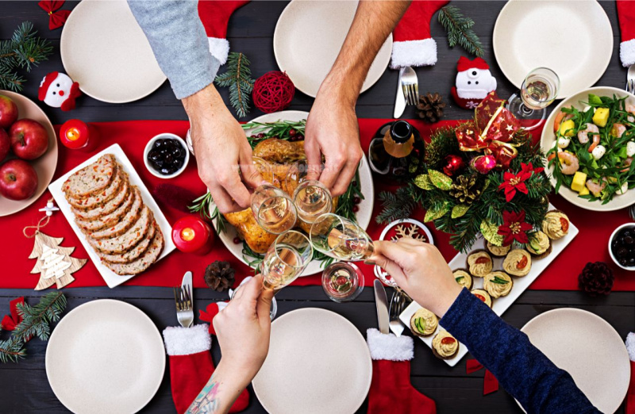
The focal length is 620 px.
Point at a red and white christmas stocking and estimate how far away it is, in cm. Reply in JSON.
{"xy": [192, 366], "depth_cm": 128.6}
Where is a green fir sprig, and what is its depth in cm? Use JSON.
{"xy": [237, 82], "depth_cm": 133.0}
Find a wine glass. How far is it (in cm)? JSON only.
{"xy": [271, 203], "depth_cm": 105.3}
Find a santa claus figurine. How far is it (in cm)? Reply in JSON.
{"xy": [472, 82], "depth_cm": 129.4}
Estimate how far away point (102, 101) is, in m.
1.380
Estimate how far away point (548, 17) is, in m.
1.328
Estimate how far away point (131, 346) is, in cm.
131.5
